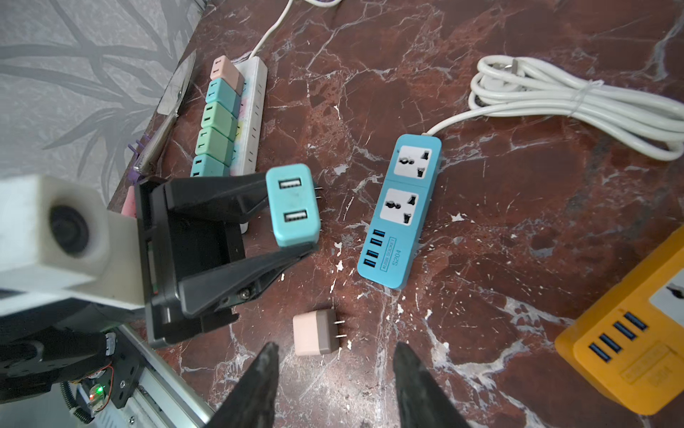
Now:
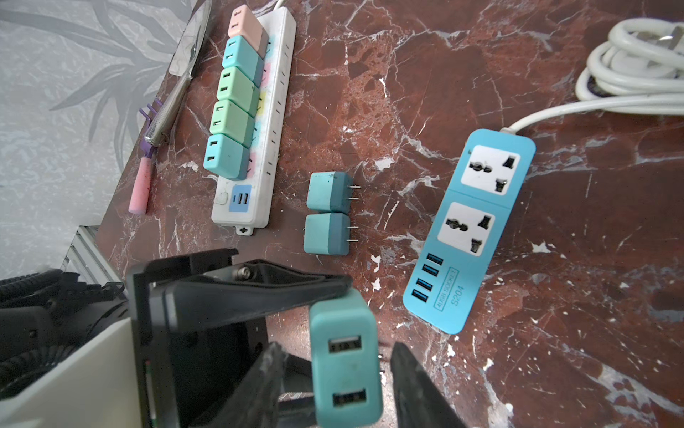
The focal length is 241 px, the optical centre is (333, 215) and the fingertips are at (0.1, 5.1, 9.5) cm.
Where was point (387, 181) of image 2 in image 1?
[344, 182]
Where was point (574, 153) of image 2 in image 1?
[473, 147]
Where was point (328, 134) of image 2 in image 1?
[296, 151]
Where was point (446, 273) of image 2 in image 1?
[388, 242]
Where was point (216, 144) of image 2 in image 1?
[200, 162]
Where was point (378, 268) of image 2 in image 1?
[340, 252]
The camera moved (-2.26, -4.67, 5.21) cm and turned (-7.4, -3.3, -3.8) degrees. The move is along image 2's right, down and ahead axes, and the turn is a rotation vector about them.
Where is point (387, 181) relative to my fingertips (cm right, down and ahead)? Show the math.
In image 1: (344, 182)
Lens distortion: small
Without the rotation = (344, 182) rotated by (7.4, 3.3, 3.8) degrees = (362, 151)
Disparity in y = 151 − 181 = -30 px
Pixels from centre = 151 − 215 = -64 px
Depth = (focal length × move down − pixels from centre × move ahead) / disparity = (241 × (-4.67) − (-64) × 5.21) / (-30) = (-1125.47 − (-333.44)) / (-30) = -792.03 / (-30) = 26.4 cm
Right of the camera ≈ 6.0 cm
Down from the camera ≈ -3.5 cm
From the fingertips = (right, down, depth) − fingertips = (6.0, -3.5, 26.4) − (0.1, 5.1, 9.5) = (5.9, -8.6, 16.9) cm
Between the fingers? no
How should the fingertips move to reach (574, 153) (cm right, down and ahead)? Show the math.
In image 1: (473, 147)
Lens distortion: small
Without the rotation = (473, 147) rotated by (7.4, 3.3, 3.8) degrees = (505, 120)
Disparity in x = 505 − 574 = -69 px
Pixels from centre = 505 − 333 = 172 px
Depth = (focal length × move right − pixels from centre × move ahead) / disparity = (241 × (-2.26) − 172 × 5.21) / (-69) = (-544.66 − 896.12) / (-69) = -1440.78 / (-69) = 20.9 cm
Right of the camera ≈ 21.0 cm
Down from the camera ≈ -5.0 cm
From the fingertips = (right, down, depth) − fingertips = (21.0, -5.0, 20.9) − (0.1, 5.1, 9.5) = (20.9, -10.1, 11.4) cm
Between the fingers? no
